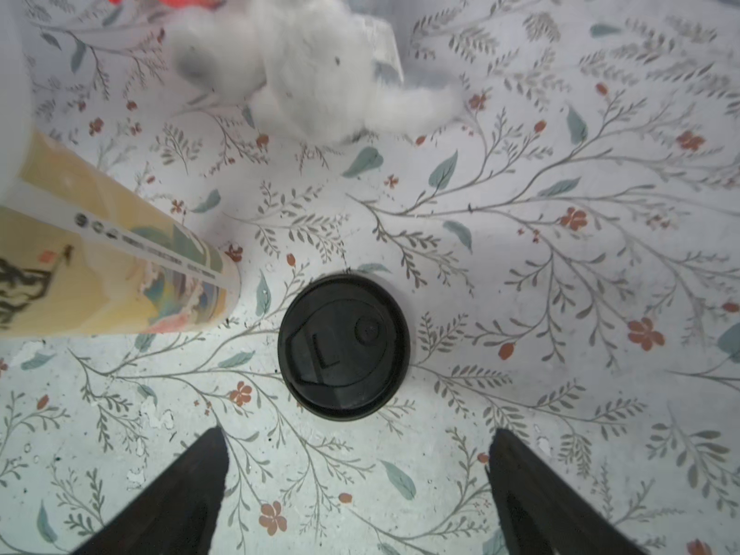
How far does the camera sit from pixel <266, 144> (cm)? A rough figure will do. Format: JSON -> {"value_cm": 26}
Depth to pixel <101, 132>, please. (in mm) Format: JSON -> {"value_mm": 283}
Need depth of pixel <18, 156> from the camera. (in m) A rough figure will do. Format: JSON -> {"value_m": 0.09}
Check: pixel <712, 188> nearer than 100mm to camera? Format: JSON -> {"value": false}
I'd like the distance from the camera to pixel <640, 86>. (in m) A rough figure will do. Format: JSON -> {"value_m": 0.23}
